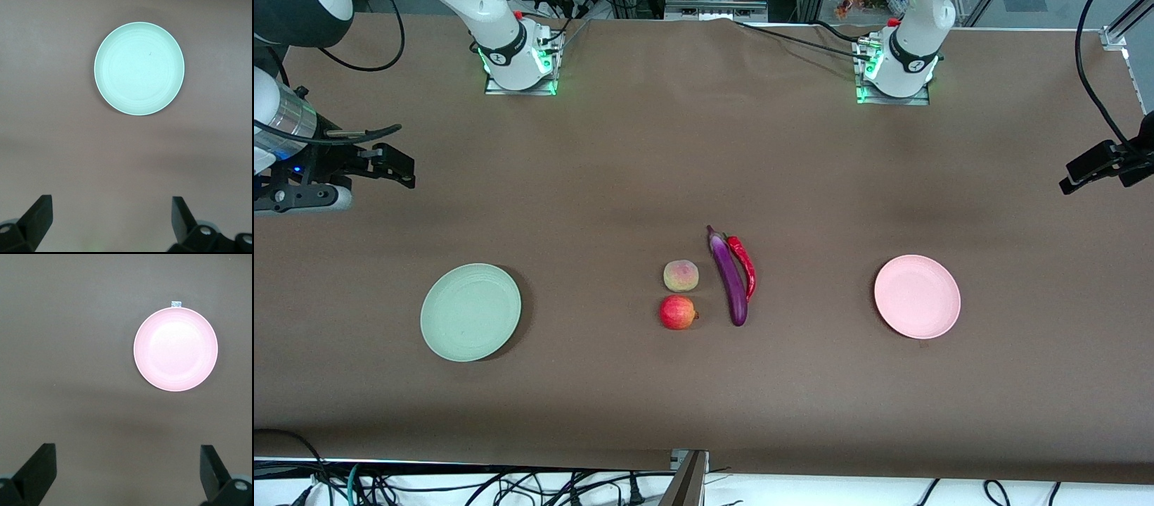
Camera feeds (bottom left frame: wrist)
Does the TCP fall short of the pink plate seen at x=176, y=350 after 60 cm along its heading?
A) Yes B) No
B) No
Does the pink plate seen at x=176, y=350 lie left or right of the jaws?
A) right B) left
A) right
